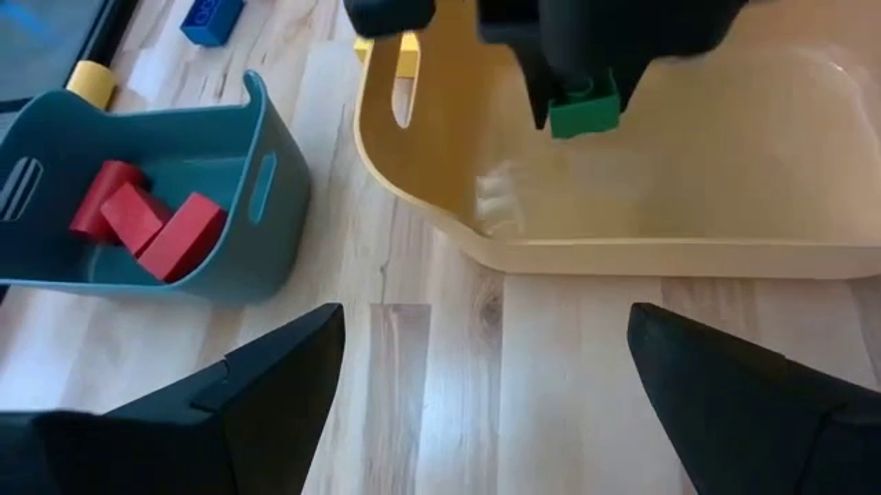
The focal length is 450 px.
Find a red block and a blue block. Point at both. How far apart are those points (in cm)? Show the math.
Red block: pixel (179, 249), depth ≈ 29.3 cm
Blue block: pixel (222, 19), depth ≈ 40.7 cm
Difference in the image plane ≈ 21.5 cm
Depth difference = 40.7 - 29.3 = 11.4 cm
Straight-line distance = √(difference in the image plane² + depth difference²) = √(21.5² + 11.4²) = 24.3 cm
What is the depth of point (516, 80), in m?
0.314
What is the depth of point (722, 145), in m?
0.265
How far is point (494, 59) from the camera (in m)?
0.306
